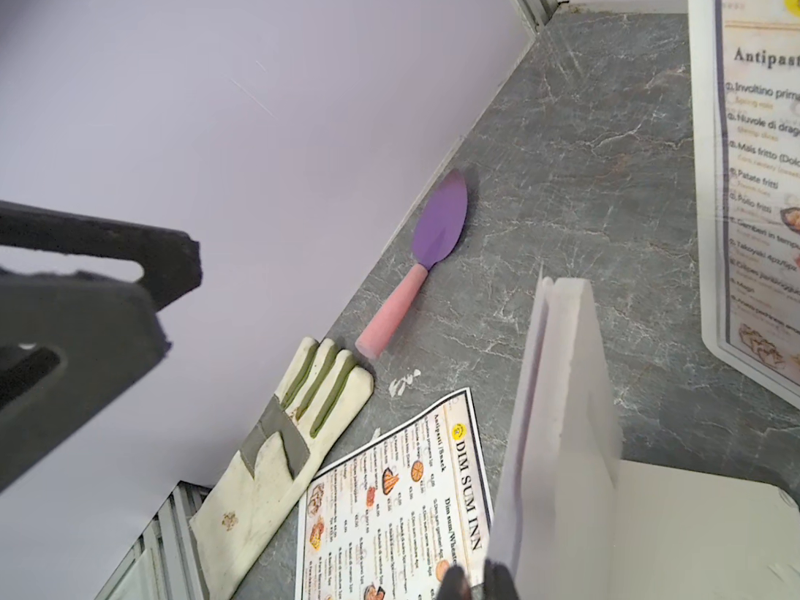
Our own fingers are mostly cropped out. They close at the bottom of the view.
The z-distance from the camera to the glove at (327, 386) is 50.2 centimetres.
Of the pink handle at (371, 343) and the DIM SUM INN sheet at (395, 508), the one the claw is nearest to is the DIM SUM INN sheet.
The horizontal offset in the image from the tool tip to the glove at (327, 386) is 14.9 centimetres to the left.
